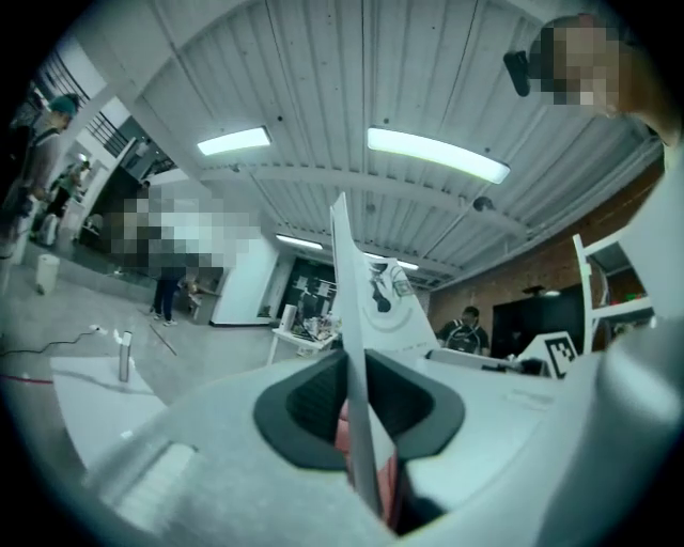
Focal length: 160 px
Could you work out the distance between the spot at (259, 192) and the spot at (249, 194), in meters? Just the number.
0.335
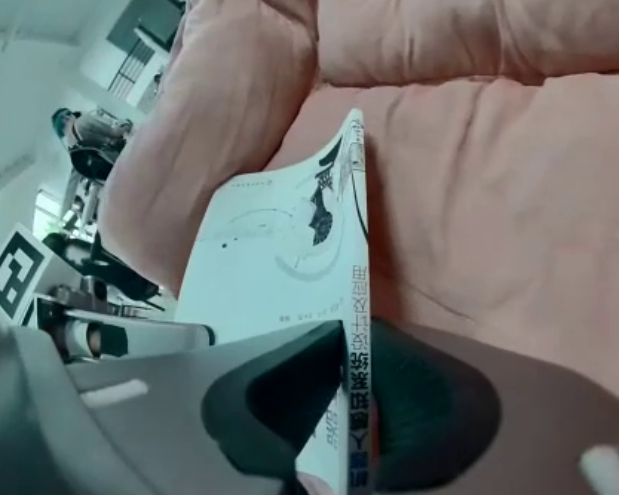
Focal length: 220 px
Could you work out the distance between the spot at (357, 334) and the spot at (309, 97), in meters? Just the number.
0.282
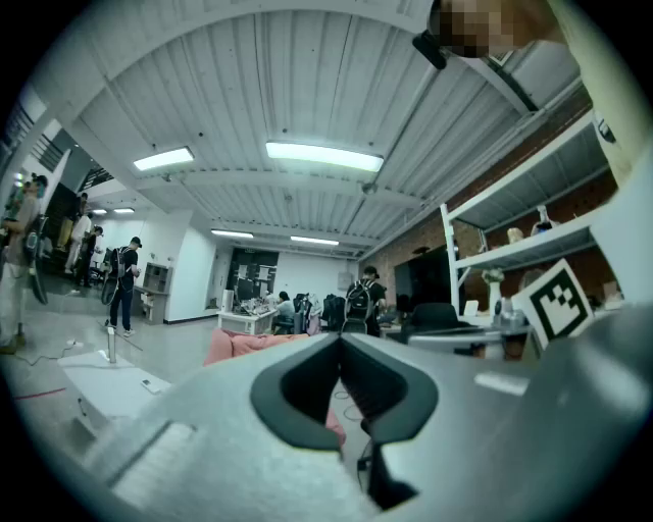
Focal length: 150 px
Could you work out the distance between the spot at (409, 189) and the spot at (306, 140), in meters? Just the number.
1.749
